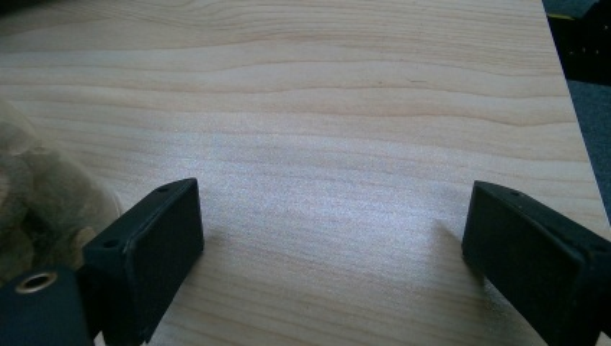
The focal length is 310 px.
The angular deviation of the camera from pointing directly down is 27°.
